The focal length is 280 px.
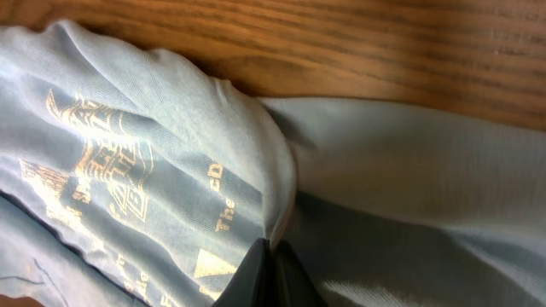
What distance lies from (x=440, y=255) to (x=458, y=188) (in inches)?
1.06

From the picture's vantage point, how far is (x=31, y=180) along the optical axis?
201 mm

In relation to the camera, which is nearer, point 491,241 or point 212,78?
point 491,241

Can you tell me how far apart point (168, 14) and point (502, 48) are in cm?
12.4

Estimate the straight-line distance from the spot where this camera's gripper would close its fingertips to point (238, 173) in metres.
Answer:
0.04

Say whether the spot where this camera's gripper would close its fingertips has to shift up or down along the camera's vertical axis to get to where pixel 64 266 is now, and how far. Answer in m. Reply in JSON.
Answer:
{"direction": "down", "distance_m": 0.060}

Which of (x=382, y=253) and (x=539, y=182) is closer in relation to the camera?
(x=539, y=182)

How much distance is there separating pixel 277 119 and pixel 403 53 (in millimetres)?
50

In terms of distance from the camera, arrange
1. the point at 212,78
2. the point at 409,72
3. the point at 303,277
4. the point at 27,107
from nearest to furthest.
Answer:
the point at 303,277
the point at 409,72
the point at 212,78
the point at 27,107

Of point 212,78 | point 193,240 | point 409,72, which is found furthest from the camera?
point 193,240

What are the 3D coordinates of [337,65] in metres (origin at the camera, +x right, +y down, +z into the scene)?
(0.024, -0.031, 0.098)

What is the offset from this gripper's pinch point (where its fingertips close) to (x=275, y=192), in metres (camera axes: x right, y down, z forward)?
(0.002, -0.018, 0.019)

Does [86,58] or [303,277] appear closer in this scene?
[303,277]

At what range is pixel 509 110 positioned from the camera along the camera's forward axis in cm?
8.1

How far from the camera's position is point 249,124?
111 mm

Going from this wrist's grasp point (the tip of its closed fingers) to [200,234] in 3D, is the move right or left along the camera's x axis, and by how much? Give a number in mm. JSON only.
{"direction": "left", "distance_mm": 37}

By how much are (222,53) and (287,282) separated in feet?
0.30

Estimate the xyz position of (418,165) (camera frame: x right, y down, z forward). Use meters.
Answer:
(0.051, 0.005, 0.095)

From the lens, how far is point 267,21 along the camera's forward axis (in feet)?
0.34

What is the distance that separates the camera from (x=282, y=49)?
105 millimetres

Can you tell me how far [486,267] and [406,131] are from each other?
0.06 m

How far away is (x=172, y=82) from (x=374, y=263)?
0.367 feet

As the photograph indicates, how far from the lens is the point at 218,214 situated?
0.13 metres

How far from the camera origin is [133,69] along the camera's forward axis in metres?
0.12

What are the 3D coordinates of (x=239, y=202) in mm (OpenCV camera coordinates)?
(-14, 23, 126)

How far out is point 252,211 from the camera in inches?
4.87

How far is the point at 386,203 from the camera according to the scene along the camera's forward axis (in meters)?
0.10
